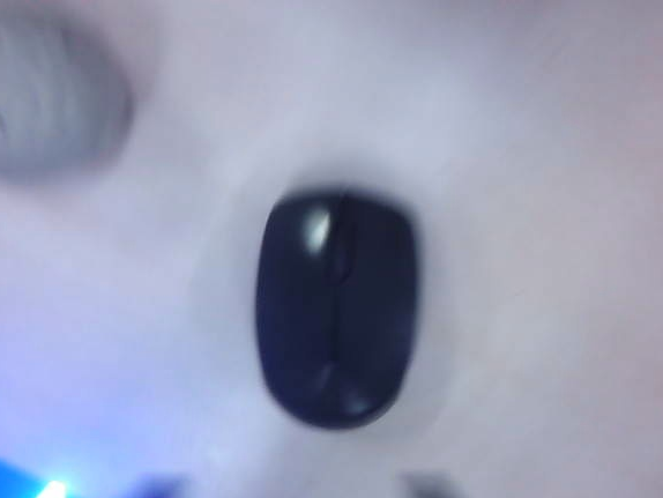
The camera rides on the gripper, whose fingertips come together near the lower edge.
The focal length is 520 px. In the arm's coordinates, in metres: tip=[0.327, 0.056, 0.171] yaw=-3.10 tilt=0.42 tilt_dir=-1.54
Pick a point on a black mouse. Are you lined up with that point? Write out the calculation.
Black mouse: at (337, 274)
Going straight down, the gripper lands at: (325, 337)
Offset right in the picture ≈ 0.004 m
Offset up in the picture ≈ 0.025 m
Picture right, in the arm's axes = (cos(yaw), sin(yaw)) = (cos(-3.10), sin(-3.10)) = (-0.999, -0.042)
Picture up, in the arm's axes = (-sin(yaw), cos(yaw)) = (0.042, -0.999)
Move = offset right × picture right + offset up × picture up = 0.004 × (-0.999, -0.042) + 0.025 × (0.042, -0.999) = (-0.003, -0.025) m
Target = tip + move = (0.327, 0.056) + (-0.003, -0.025) = (0.324, 0.031) m
Distance to move = √((-0.003)² + (-0.025)²) = 0.025 m
Lined up (within 0.02 m)? 0.025 ≥ 0.02, so no
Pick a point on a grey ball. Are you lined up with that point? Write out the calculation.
Grey ball: at (51, 91)
Going straight down, the gripper lands at: (325, 337)
Offset right in the picture ≈ -0.089 m
Offset up in the picture ≈ 0.085 m
Picture right, in the arm's axes = (cos(yaw), sin(yaw)) = (cos(-3.10), sin(-3.10)) = (-0.999, -0.042)
Picture up, in the arm's axes = (-sin(yaw), cos(yaw)) = (0.042, -0.999)
Move = offset right × picture right + offset up × picture up = -0.089 × (-0.999, -0.042) + 0.085 × (0.042, -0.999) = (0.092, -0.081) m
Target = tip + move = (0.327, 0.056) + (0.092, -0.081) = (0.419, -0.025) m
Distance to move = √(0.092² + (-0.081)²) = 0.123 m
Lined up (within 0.02 m)? 0.123 ≥ 0.02, so no
